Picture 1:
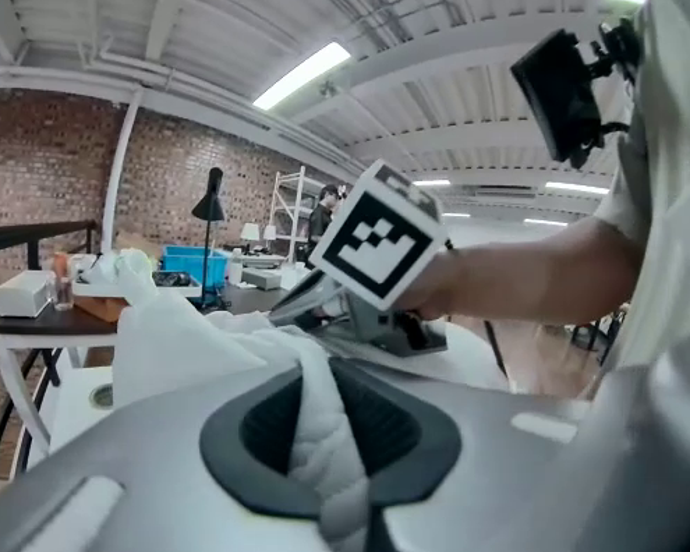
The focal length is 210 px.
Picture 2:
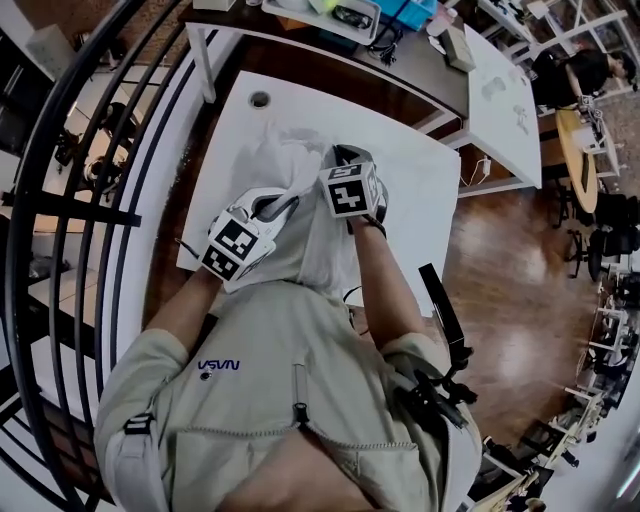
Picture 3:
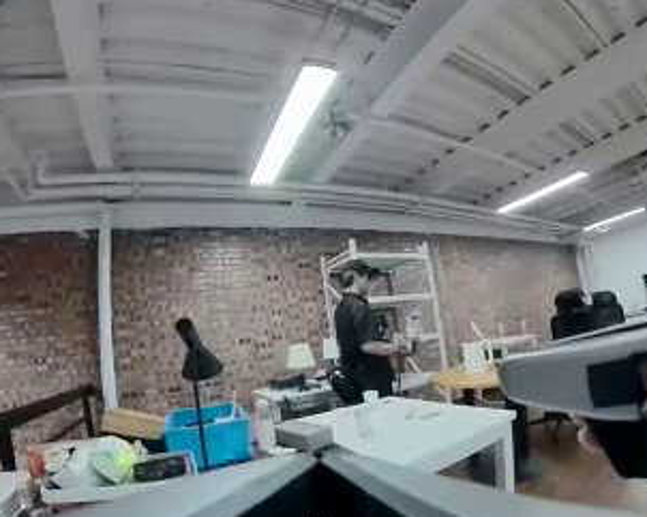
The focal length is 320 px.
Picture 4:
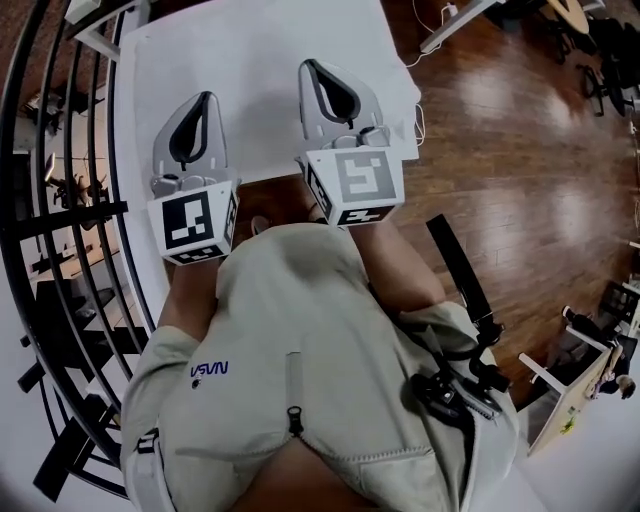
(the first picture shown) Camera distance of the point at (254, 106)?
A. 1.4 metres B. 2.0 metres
B

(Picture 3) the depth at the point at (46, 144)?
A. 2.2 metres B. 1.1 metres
A

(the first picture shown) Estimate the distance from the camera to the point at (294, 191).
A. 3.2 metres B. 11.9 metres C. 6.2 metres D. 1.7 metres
A

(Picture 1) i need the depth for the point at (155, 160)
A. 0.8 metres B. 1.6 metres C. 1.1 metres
B

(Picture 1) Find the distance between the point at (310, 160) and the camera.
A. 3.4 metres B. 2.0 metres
A

